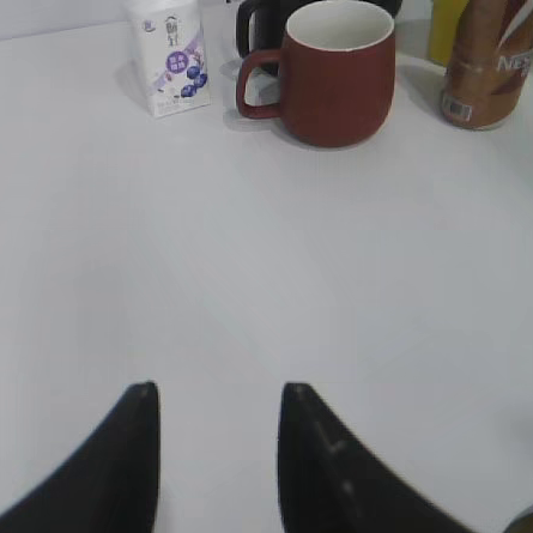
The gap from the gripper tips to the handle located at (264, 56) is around 0.38 meters.
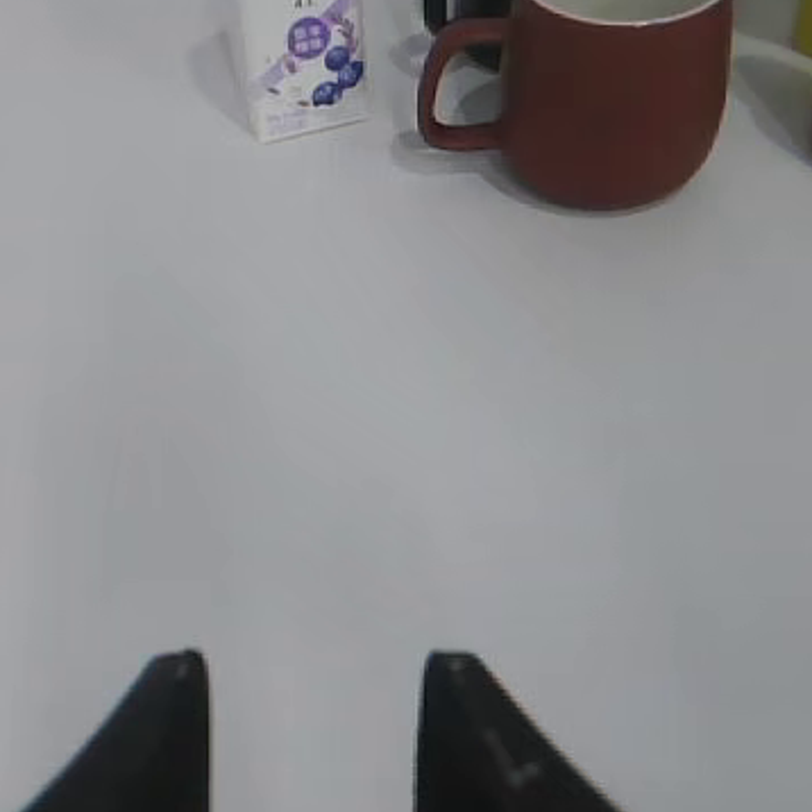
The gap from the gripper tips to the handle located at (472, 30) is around 0.38 meters.
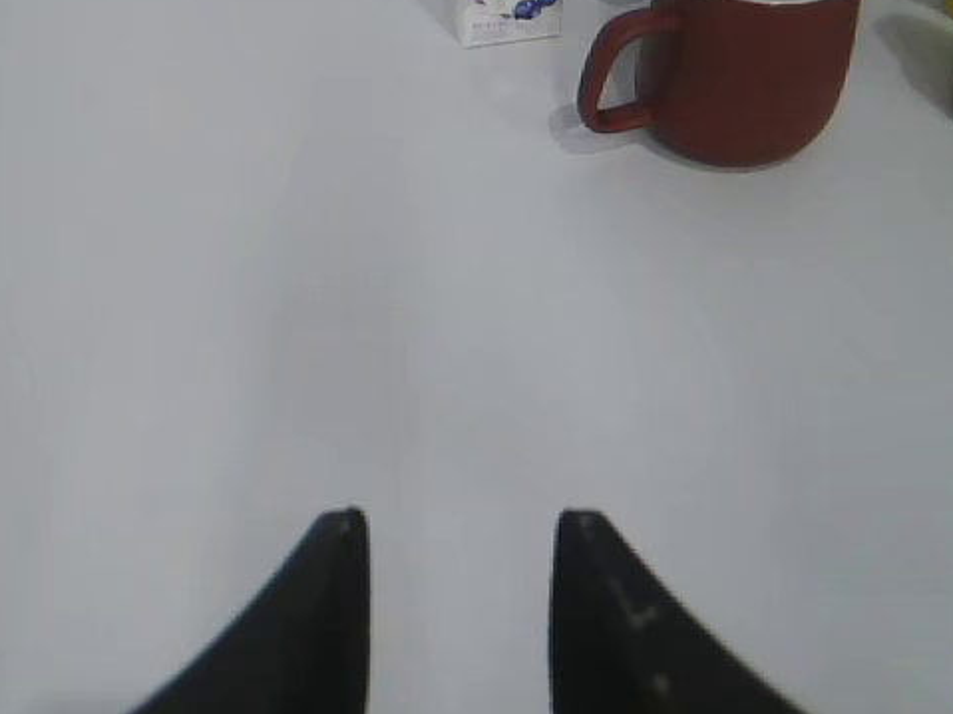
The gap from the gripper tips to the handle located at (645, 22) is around 0.33 meters.
